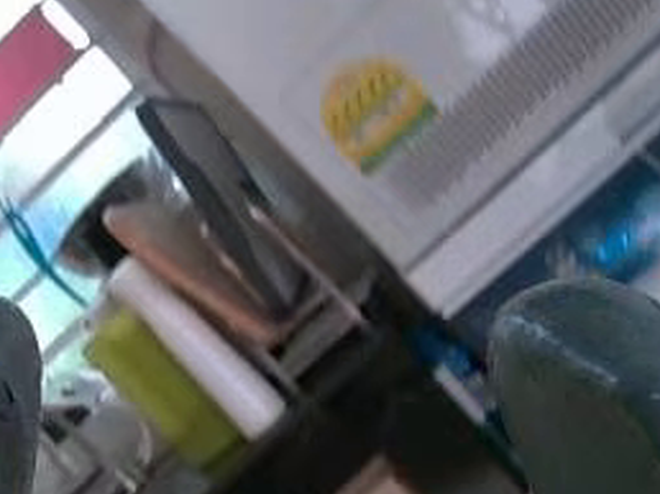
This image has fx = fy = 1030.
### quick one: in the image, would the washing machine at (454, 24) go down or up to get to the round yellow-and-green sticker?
Down

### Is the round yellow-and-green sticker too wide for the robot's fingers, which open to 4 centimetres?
Yes

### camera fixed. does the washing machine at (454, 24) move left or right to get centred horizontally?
Left

